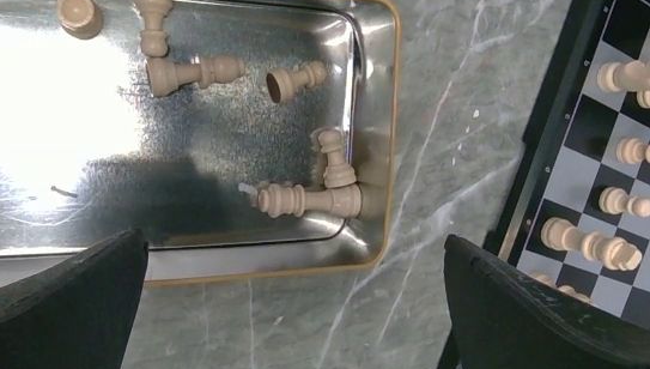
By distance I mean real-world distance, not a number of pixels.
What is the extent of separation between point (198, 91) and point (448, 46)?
135 mm

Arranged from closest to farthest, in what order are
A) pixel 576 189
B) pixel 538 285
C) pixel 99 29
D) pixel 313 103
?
pixel 538 285, pixel 99 29, pixel 313 103, pixel 576 189

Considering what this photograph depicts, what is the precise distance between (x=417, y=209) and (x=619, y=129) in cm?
13.4

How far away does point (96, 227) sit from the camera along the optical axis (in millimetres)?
230

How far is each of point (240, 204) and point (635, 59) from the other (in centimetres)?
24.4

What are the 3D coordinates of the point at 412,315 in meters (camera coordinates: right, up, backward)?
(0.050, -0.076, -0.299)

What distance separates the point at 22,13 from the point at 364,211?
170 mm

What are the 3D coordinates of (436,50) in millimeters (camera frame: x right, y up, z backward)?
(59, 71, -277)

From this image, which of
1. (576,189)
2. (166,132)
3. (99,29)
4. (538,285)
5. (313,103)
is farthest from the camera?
(576,189)

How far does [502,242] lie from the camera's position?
0.969 ft

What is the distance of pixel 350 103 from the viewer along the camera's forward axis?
0.263m

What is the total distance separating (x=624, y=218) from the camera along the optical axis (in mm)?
322

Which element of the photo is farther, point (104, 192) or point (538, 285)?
point (104, 192)

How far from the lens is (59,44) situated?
21.4 centimetres

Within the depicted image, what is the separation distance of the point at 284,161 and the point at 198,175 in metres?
0.042

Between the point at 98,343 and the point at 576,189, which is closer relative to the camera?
the point at 98,343

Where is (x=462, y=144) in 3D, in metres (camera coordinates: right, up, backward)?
(0.077, 0.023, -0.292)

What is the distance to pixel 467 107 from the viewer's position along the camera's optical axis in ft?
0.950

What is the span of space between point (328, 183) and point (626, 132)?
0.191 metres

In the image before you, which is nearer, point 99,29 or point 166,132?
point 99,29

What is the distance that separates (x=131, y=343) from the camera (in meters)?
0.246

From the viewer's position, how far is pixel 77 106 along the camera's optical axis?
220 millimetres

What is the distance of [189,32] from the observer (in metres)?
0.231
